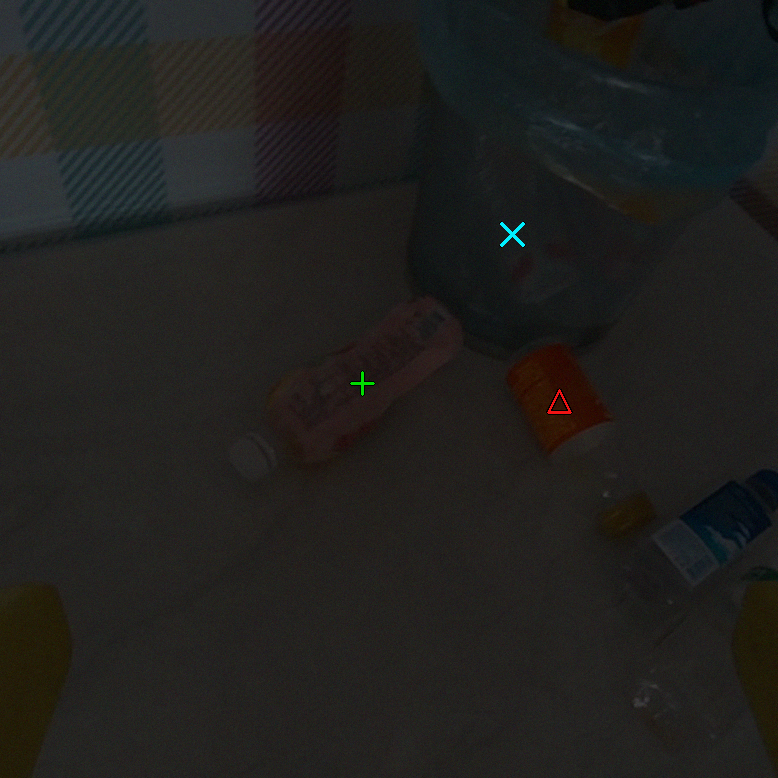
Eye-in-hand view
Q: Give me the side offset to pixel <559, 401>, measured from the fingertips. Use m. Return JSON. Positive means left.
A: {"left_m": -0.125}
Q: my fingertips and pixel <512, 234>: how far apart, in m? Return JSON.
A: {"answer_m": 0.433}
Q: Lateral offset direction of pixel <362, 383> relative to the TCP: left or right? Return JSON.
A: {"answer": "left"}
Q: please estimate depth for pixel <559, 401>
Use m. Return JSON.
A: {"answer_m": 0.525}
